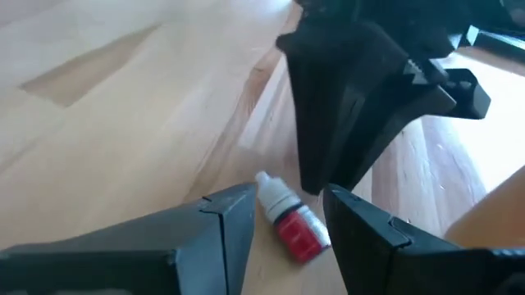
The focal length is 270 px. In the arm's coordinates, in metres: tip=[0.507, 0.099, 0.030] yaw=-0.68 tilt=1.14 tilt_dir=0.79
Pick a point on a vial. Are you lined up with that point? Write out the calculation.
Vial: pixel (299, 228)
Spot straight below the gripper: (280, 215)
Gap right in the image ~ 0.008 m
Gap up in the image ~ -0.007 m
Image right, in the arm's axes = (cos(yaw), sin(yaw)) = (cos(-0.68), sin(-0.68)) = (0.778, -0.629)
Image up, in the arm's axes = (-sin(yaw), cos(yaw)) = (0.629, 0.778)
Move = gap right * image right + gap up * image up = 0.008 * (0.778, -0.629) + (-0.007) * (0.629, 0.778) = (0.002, -0.010) m
Target = tip + move = (0.507, 0.099) + (0.002, -0.010) = (0.509, 0.089) m
Distance to move = sqrt(0.002**2 + (-0.010)**2) = 0.010 m
Lined up (within 0.02 m)? 0.010 < 0.02, so yes
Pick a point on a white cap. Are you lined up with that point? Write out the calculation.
White cap: pixel (277, 197)
Spot straight below the gripper: (280, 215)
Gap right in the image ~ -0.002 m
Gap up in the image ~ 0.009 m
Image right, in the arm's axes = (cos(yaw), sin(yaw)) = (cos(-0.68), sin(-0.68)) = (0.778, -0.629)
Image up, in the arm's axes = (-sin(yaw), cos(yaw)) = (0.629, 0.778)
Move = gap right * image right + gap up * image up = -0.002 * (0.778, -0.629) + 0.009 * (0.629, 0.778) = (0.004, 0.008) m
Target = tip + move = (0.507, 0.099) + (0.004, 0.008) = (0.511, 0.107) m
Distance to move = sqrt(0.004**2 + 0.008**2) = 0.009 m
Lined up (within 0.02 m)? 0.009 < 0.02, so yes
